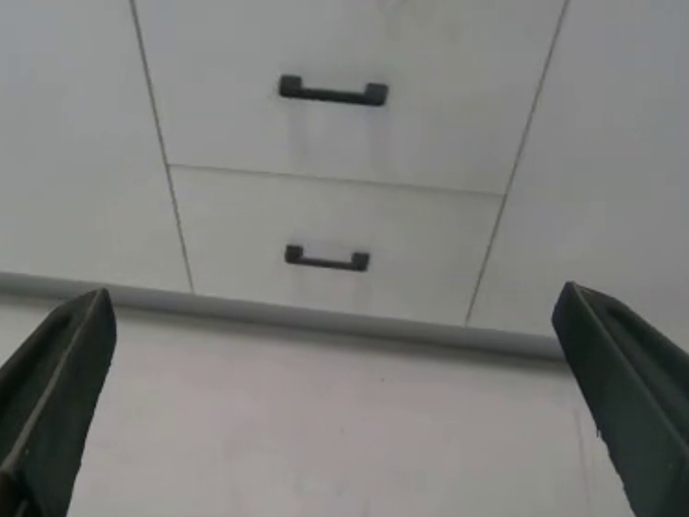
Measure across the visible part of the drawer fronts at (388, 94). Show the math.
Actual span ≈ 35.7 cm
Edges: (157, 94), (529, 94)
Span in the image = 529 − 157 = 372 px
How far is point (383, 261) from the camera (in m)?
0.741
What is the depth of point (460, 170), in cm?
62.4
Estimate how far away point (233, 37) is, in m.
0.556
